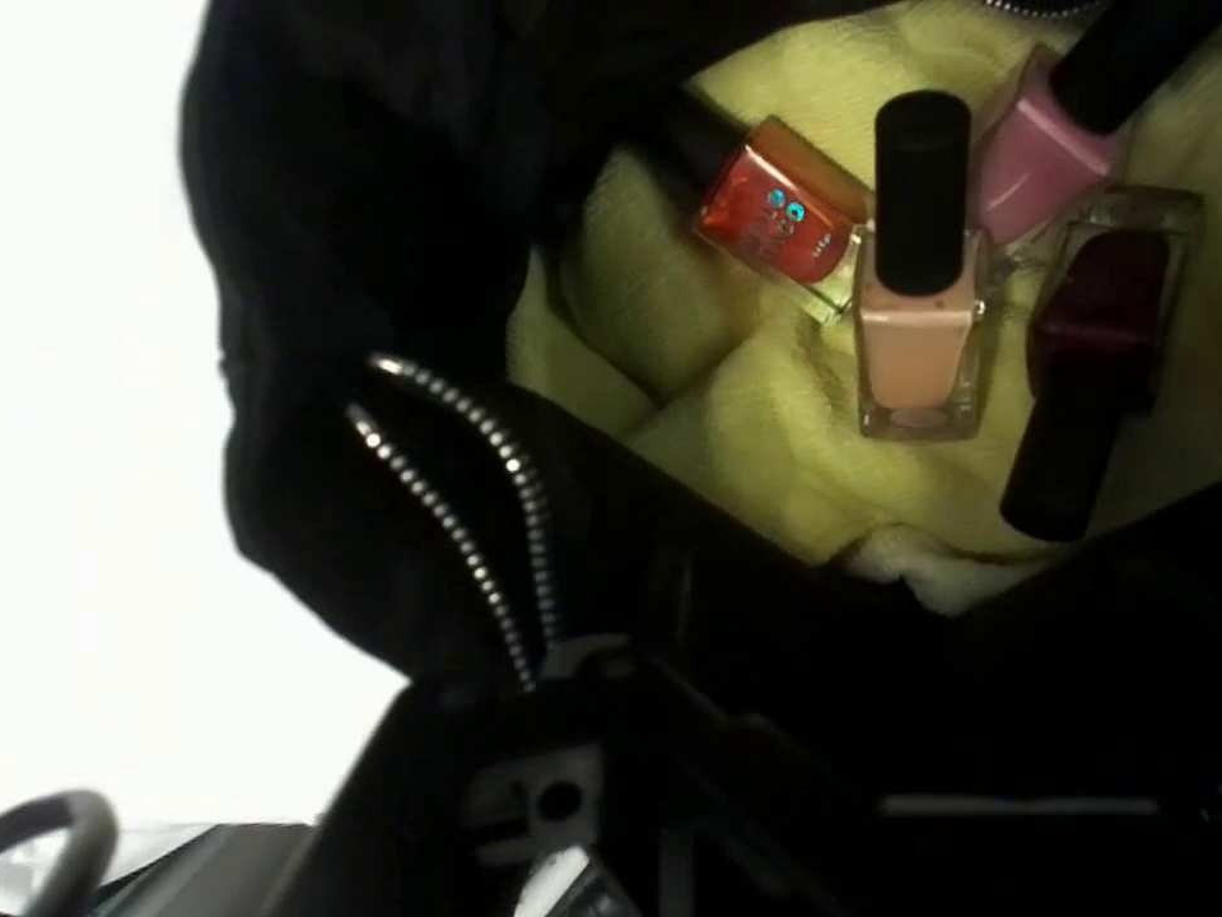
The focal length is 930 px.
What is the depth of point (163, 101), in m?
0.299
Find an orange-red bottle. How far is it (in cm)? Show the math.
Pixel: (783, 214)
Edge pixels: (724, 248), (804, 138)
Size in pixels = √((804 − 724)² + (248 − 138)²) = 136 px
True size ≈ 3.2 cm
Depth = focal length × true size ÷ size in pixels = 930 × 3.2 ÷ 136 = 21.9 cm
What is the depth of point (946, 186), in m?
0.176
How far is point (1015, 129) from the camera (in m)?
0.190
